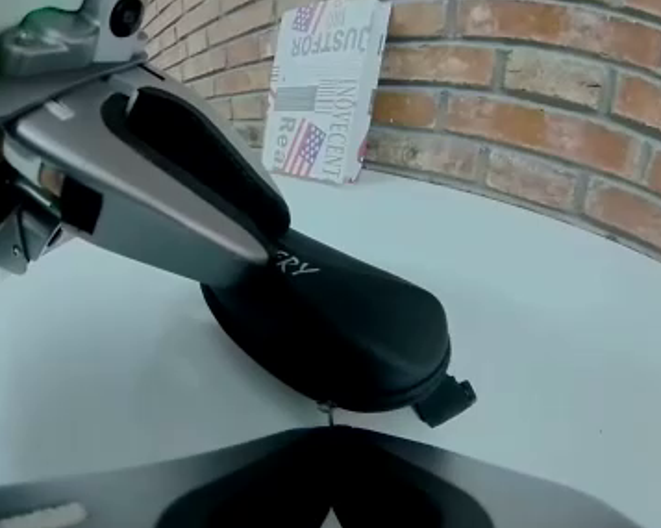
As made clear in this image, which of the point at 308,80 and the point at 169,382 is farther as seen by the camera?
the point at 308,80

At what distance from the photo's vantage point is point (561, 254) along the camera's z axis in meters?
0.226

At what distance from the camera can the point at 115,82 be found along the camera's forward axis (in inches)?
3.53

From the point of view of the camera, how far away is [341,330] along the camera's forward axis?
0.095 metres

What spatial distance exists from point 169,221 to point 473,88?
36.4 cm

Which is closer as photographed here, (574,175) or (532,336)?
(532,336)

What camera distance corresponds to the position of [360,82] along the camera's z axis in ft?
1.037

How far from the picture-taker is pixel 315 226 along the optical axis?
0.281 metres

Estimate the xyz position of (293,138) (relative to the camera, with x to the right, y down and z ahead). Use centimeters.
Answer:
(-5.4, -18.4, 39.5)

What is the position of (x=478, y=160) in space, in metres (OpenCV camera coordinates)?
(0.187, -0.136, 0.327)

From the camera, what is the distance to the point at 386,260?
8.93 inches

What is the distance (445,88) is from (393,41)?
97 millimetres

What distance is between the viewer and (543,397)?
0.376ft

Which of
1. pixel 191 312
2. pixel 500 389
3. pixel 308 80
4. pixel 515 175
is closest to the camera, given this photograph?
pixel 500 389

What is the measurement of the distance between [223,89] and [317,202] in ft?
1.588

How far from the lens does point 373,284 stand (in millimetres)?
111

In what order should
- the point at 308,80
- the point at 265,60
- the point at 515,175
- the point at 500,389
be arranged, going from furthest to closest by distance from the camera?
the point at 265,60 → the point at 308,80 → the point at 515,175 → the point at 500,389

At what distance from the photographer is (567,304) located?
17.0 cm

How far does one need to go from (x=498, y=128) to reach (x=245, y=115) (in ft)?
1.667

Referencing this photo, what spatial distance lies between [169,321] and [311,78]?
1.167 ft

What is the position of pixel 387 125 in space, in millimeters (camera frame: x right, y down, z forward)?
(82, -203, 388)

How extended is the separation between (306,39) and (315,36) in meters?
0.018
